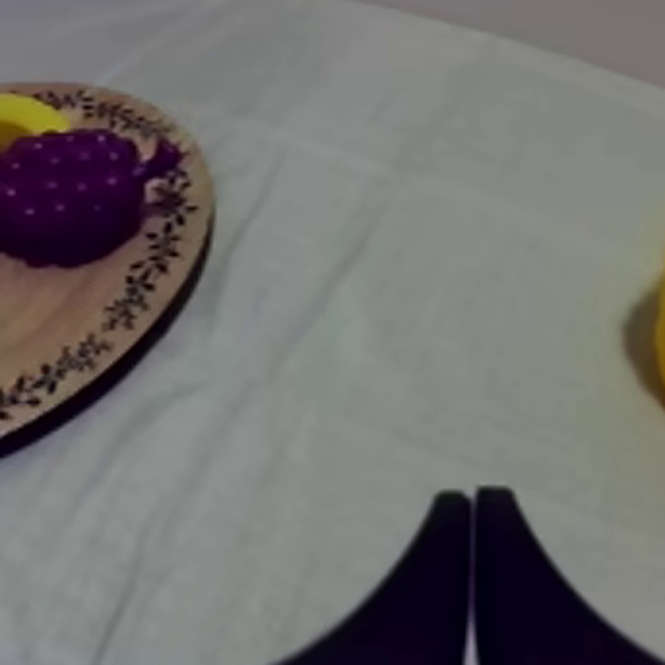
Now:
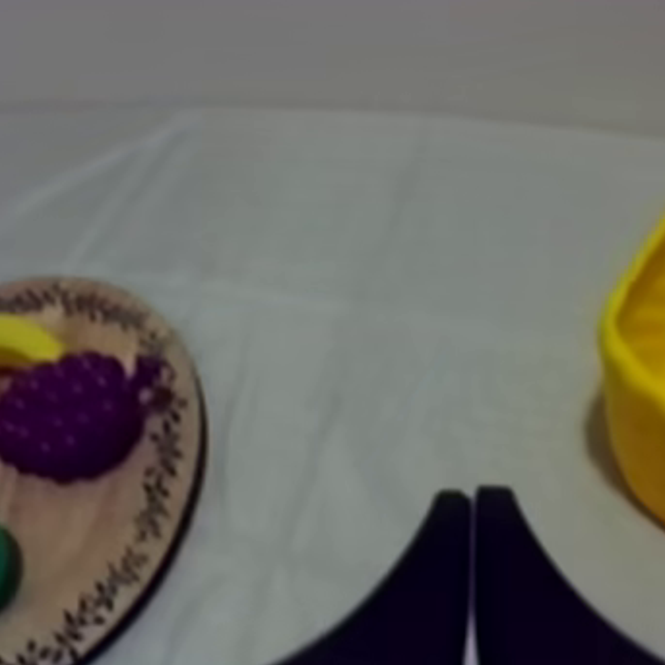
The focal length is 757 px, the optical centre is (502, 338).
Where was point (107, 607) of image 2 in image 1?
[48, 390]
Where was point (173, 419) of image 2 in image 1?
[177, 222]
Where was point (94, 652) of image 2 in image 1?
[17, 437]
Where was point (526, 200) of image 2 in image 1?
[582, 125]
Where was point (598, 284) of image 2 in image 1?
[647, 208]
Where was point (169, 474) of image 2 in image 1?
[159, 269]
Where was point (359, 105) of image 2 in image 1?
[425, 15]
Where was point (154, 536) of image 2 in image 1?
[124, 326]
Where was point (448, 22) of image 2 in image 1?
out of view
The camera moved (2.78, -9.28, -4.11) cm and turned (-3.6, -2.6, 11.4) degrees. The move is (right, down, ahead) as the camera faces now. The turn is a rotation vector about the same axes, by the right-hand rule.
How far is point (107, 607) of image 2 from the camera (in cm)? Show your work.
In image 1: (48, 390)
Lens distortion: too large to triangulate
Depth by eye ~ 31.5 cm
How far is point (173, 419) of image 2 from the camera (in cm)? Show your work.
In image 1: (177, 222)
Lens distortion: too large to triangulate
Depth by eye ~ 39.0 cm
